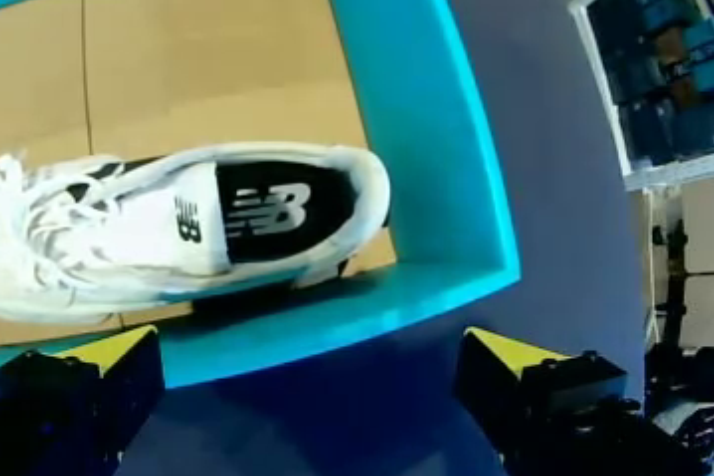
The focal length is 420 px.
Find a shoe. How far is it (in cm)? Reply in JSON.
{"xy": [88, 239], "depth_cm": 18.9}
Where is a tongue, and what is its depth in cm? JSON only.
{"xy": [168, 230], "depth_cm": 19.0}
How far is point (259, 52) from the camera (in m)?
0.317
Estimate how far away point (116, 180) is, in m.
0.192
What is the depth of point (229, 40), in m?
0.314
